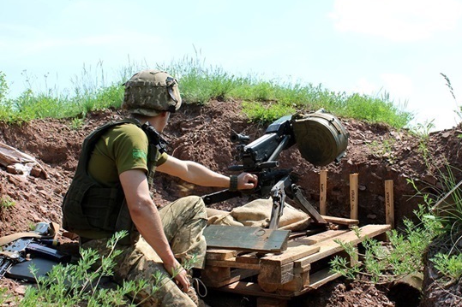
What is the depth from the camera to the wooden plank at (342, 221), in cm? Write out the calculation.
Opposite edges: (323, 219), (359, 223)
Actual size across the line of sight ≈ 36.2 cm
Apparent size = √((359 − 323)² + (223 − 219)²) = 36 px
Focal length ≈ 580 px
Distance = focal length × actual size / apparent size = 580 × 36.2 / 36 = 583.2 cm
